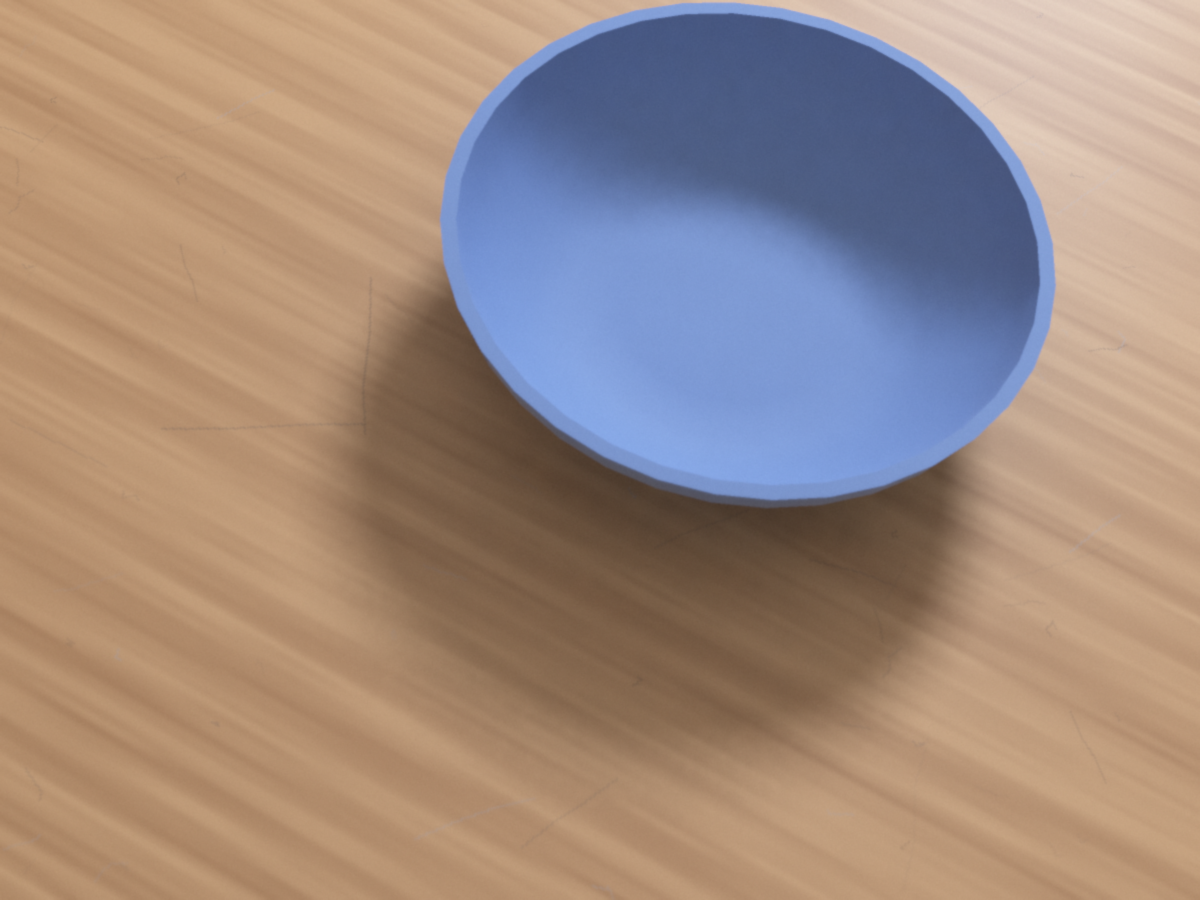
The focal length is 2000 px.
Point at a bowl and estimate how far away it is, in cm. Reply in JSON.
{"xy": [747, 253], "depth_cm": 40.6}
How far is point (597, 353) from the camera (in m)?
0.390
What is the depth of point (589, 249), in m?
0.403
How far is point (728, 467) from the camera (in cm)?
37.4
